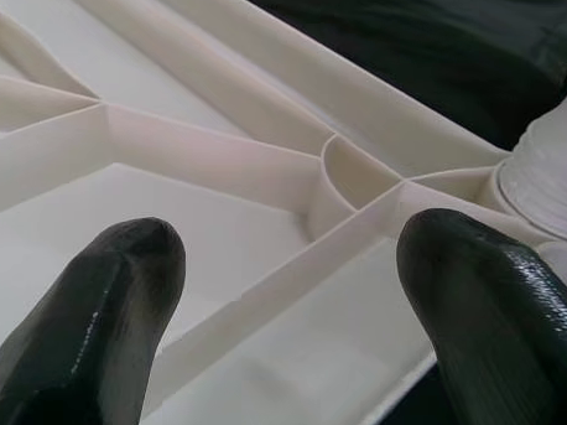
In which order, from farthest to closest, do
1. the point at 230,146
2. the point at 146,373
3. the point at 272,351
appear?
the point at 230,146
the point at 272,351
the point at 146,373

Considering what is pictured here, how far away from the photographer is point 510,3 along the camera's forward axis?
403 mm

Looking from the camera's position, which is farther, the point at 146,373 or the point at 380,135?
the point at 380,135

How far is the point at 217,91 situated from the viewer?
230 mm

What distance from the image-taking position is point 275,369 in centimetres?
13.8

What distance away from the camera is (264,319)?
0.471 feet

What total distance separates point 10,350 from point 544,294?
69 mm

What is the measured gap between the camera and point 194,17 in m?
0.264

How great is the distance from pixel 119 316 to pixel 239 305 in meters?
0.070

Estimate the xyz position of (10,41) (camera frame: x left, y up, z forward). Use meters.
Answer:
(0.127, 0.080, 0.225)

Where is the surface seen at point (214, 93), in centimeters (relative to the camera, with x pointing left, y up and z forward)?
(3.2, 5.5, 23.1)

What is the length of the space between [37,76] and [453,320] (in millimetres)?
204

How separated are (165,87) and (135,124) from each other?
6.3cm

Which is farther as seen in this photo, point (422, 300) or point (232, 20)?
point (232, 20)

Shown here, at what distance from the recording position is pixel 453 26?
1.179 ft

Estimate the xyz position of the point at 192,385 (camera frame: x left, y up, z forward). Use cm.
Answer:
(2.4, -4.6, 13.2)

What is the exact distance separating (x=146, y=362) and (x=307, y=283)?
78 millimetres

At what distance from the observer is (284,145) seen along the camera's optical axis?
0.212 m

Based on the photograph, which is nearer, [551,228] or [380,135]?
[551,228]

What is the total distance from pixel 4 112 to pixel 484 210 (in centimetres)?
17.8

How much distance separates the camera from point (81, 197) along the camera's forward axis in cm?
17.3

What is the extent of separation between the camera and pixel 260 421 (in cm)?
12.9

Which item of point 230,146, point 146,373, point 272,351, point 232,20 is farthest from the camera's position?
point 232,20
